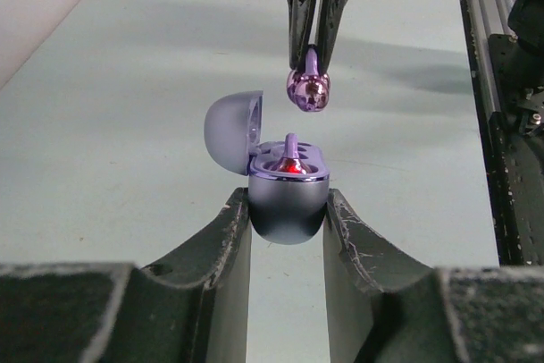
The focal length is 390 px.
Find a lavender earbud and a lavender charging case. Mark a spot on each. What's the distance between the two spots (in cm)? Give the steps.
Lavender earbud: pixel (308, 85), depth: about 13.9 cm
Lavender charging case: pixel (287, 195), depth: about 12.0 cm
Gap across the image: about 3.8 cm
Depth gap = 13.9 - 12.0 = 1.9 cm
Distance = sqrt(gap across the image^2 + depth gap^2) = sqrt(3.8^2 + 1.9^2) = 4.2 cm
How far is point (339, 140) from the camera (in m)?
0.506
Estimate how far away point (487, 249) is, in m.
0.411
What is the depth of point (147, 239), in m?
0.429
